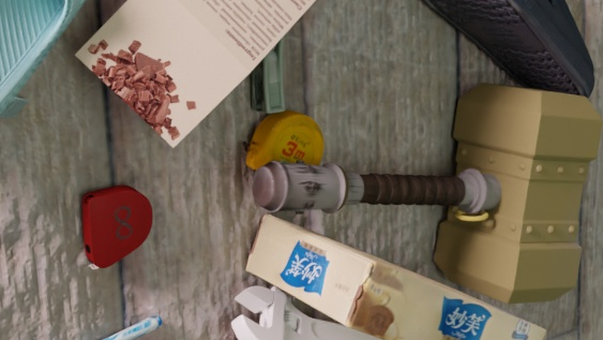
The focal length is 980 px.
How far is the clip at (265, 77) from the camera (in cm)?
78.7
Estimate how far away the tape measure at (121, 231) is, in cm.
74.4
